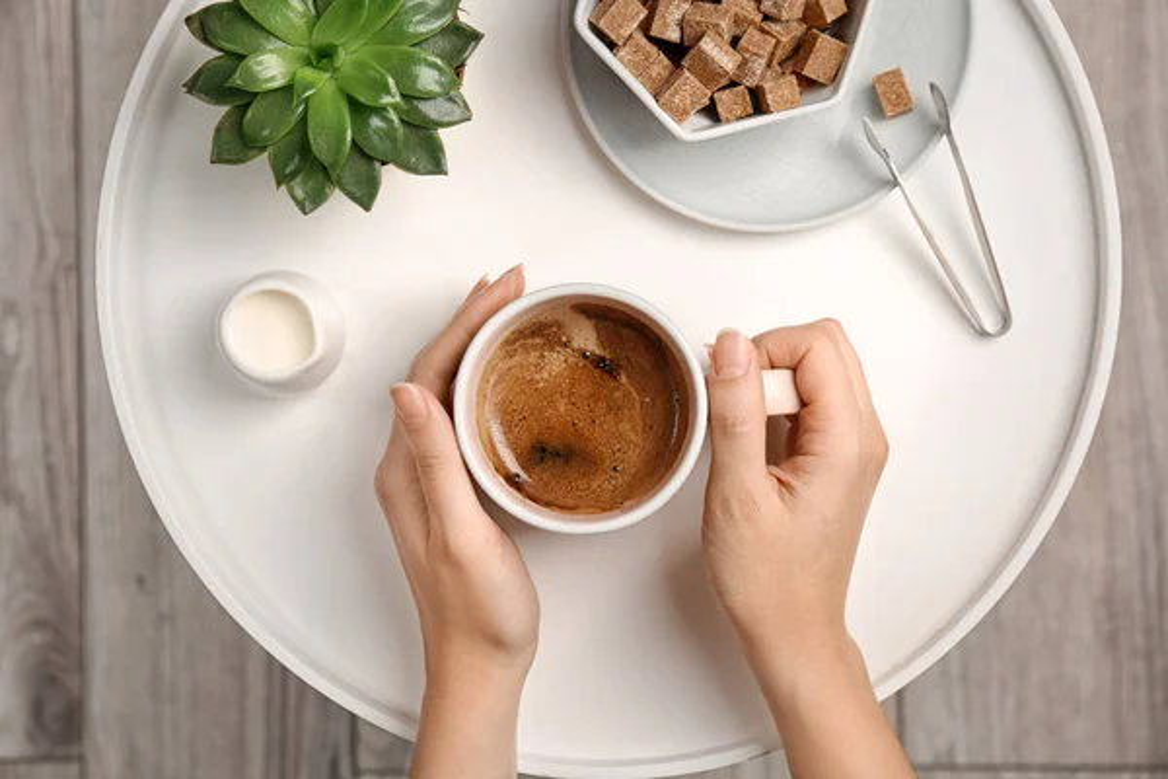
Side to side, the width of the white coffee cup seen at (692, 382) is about 0.09 m.
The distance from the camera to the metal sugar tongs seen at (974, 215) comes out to 0.71 m.
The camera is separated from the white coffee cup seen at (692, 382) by 0.66 m.
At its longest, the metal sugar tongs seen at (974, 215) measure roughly 0.10 m.
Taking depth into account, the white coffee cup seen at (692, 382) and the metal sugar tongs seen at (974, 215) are 0.15 m apart.
